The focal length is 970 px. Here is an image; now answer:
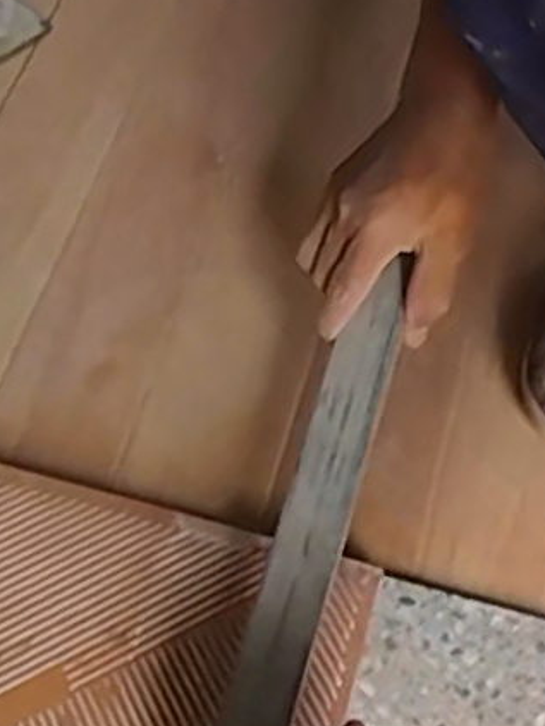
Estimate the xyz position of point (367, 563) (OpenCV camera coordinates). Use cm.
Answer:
(5.6, 11.9, 56.4)

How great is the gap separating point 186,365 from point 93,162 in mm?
193

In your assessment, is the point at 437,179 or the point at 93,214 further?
the point at 93,214

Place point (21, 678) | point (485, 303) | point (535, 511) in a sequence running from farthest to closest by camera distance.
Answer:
point (485, 303) → point (535, 511) → point (21, 678)

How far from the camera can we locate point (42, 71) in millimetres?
790

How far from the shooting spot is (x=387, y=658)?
1.788 ft

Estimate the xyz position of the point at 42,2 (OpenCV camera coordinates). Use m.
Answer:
(-0.194, -0.301, 0.833)

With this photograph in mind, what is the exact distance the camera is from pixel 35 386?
64.5 centimetres

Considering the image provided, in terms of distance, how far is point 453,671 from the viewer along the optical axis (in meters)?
0.541

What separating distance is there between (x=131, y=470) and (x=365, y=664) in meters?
0.190

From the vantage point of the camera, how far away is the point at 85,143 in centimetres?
75.1

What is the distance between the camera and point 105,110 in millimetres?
764

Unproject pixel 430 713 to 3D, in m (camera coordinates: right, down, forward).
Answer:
(0.089, 0.196, 0.530)

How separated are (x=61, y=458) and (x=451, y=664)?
273 millimetres

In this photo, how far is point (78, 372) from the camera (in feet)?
2.125

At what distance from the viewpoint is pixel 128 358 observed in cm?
65.0

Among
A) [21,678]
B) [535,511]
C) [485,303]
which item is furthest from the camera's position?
[485,303]

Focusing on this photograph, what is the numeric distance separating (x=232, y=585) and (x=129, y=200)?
304mm

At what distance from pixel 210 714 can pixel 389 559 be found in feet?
0.465

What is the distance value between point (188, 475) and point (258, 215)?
207 millimetres

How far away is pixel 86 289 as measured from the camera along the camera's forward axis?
2.237ft

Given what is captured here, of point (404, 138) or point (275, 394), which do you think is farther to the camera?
point (275, 394)

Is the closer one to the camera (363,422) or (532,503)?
(363,422)
